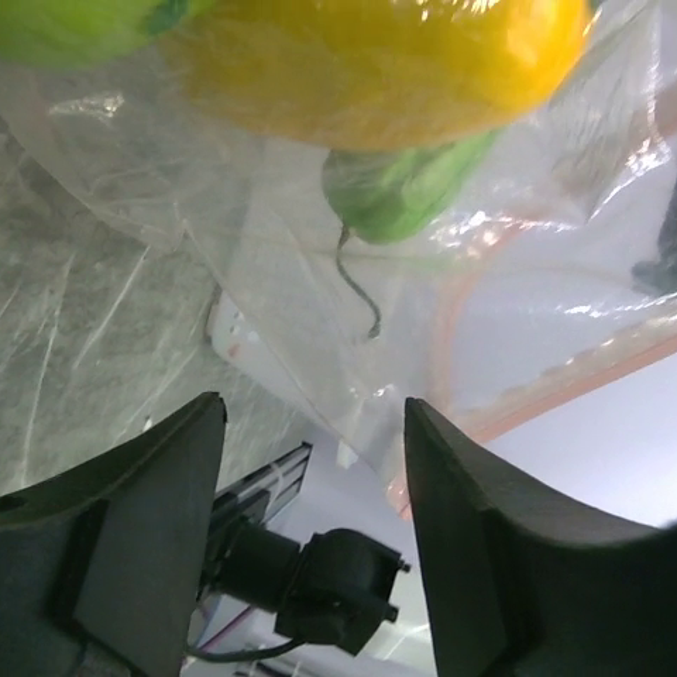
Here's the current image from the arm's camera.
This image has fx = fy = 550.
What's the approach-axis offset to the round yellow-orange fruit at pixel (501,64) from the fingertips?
1.8 cm along the approach axis.
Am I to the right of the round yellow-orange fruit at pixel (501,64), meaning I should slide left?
No
